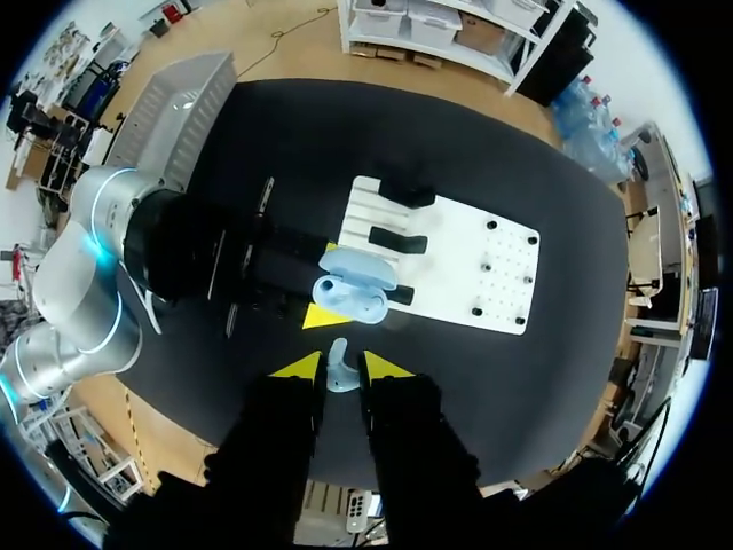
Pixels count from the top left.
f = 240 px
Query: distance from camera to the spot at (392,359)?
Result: Roughly 296 mm
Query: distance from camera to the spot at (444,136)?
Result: Roughly 309 mm
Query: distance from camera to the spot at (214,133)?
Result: Roughly 320 mm
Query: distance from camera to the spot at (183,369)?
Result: Roughly 302 mm
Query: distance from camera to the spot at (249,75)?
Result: Roughly 1143 mm
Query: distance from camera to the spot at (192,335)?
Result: Roughly 304 mm
